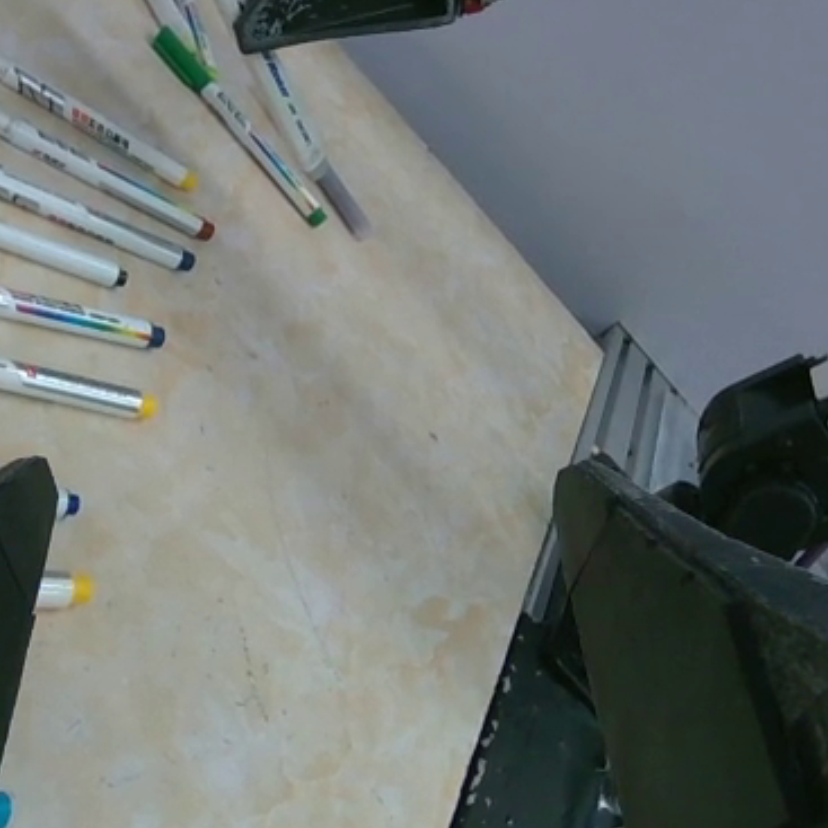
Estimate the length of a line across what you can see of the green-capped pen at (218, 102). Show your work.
Physical span ≈ 13.8 cm
Opposite edges: (158, 35), (324, 220)
Span in the image = √((324 − 158)² + (220 − 35)²) = 249 px
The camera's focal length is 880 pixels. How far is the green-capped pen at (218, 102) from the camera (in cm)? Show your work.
Depth = focal length × physical span / span in the image = 880 × 13.8 / 249 = 48.8 cm
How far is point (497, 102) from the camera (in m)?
0.713
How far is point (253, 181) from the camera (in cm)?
48.5
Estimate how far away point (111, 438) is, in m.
0.319
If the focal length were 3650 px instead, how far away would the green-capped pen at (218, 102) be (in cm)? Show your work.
Depth = focal length × physical span / span in the image = 3650 × 13.8 / 249 = 202.3 cm
